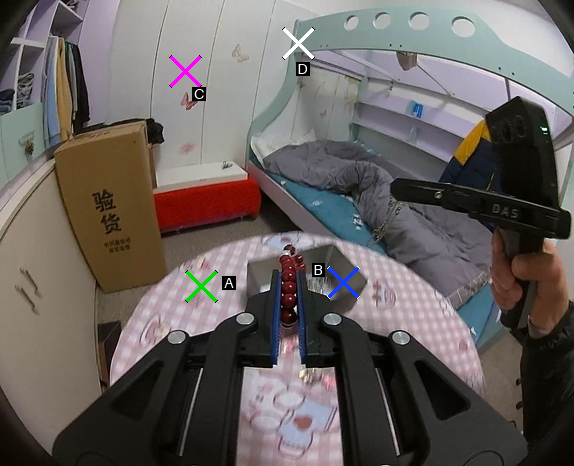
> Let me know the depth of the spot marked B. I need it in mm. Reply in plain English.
That's 324 mm.
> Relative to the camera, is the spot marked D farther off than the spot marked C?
yep
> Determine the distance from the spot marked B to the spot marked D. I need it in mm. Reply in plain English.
About 1763 mm, straight-line.
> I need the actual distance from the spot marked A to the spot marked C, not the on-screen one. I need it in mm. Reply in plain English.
Just about 1480 mm.
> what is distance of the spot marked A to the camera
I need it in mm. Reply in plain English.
It's 307 mm away.
